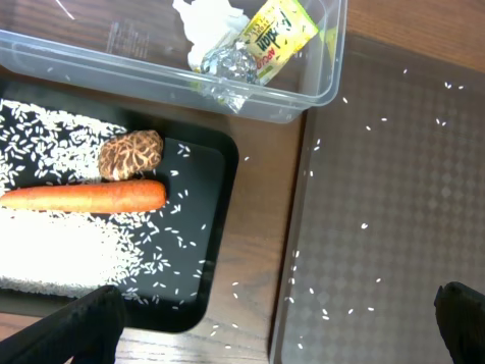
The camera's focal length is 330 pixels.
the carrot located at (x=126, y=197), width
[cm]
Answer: 2.4 cm
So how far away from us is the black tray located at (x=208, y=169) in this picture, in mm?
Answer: 340 mm
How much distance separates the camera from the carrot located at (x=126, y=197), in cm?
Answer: 30.0 cm
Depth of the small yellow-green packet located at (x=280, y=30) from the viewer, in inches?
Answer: 13.1 in
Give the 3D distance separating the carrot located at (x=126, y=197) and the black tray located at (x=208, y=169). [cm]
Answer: 8.1 cm
